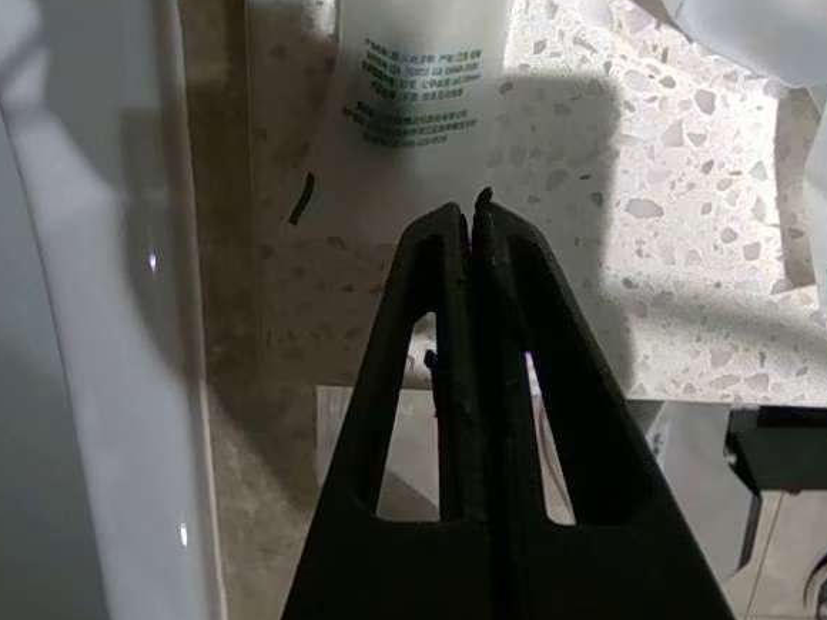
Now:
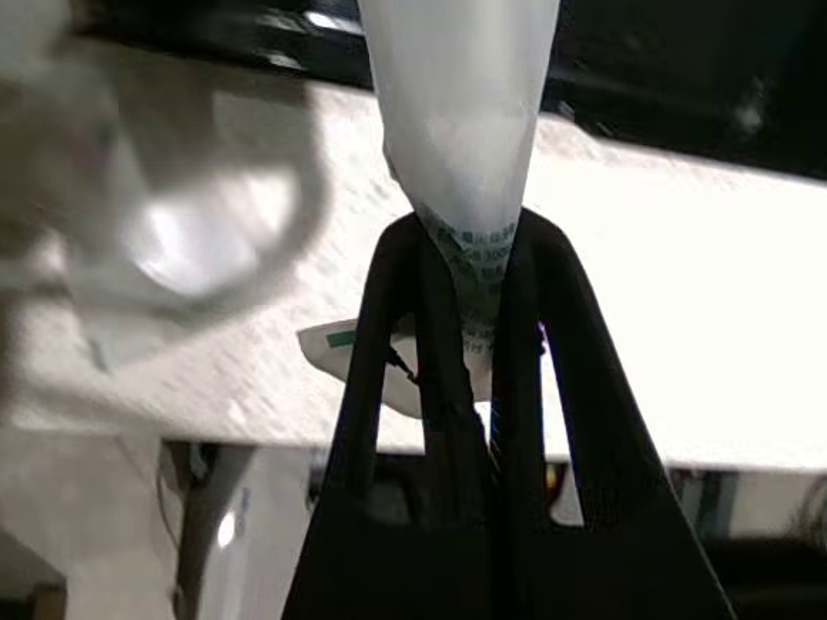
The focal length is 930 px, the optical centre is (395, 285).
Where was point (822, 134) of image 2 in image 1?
out of view
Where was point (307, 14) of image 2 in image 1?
out of view
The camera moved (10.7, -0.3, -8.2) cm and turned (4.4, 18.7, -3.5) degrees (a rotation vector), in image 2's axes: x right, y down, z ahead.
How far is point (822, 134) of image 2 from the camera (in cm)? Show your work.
Same point in image 1: out of view, so can't triangulate
Depth by eye ~ 27.4 cm
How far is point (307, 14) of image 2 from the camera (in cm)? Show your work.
Same point in image 1: out of view, so can't triangulate
Depth by eye ~ 25.5 cm
